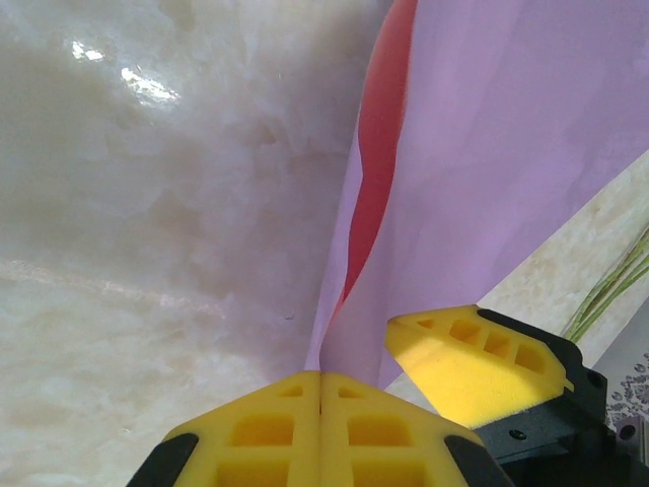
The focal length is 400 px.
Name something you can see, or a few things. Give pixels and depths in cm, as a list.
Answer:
- paper [487,151]: 25.4 cm
- flowers [609,294]: 52.8 cm

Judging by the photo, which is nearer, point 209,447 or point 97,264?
point 209,447

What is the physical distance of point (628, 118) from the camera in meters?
0.33

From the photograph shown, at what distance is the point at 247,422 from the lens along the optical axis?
7.1 cm

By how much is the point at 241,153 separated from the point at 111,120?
53 mm

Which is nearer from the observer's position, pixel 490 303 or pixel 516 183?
pixel 516 183

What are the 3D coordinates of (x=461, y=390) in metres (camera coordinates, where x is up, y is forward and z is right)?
(-0.054, 0.151, 0.055)

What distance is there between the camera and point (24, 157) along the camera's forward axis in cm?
13.5

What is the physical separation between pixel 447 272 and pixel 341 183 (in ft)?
0.43

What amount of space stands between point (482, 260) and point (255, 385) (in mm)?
197

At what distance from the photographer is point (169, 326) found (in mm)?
197

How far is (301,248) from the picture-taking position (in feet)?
0.71

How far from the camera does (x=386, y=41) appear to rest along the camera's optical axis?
0.18 metres

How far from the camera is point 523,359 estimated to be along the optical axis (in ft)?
0.47

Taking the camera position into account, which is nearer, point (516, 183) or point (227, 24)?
point (227, 24)

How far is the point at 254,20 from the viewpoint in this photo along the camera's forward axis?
15.3 cm

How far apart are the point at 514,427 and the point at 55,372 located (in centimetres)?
19.4

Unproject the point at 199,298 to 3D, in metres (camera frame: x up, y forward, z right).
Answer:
(-0.026, 0.199, -0.059)
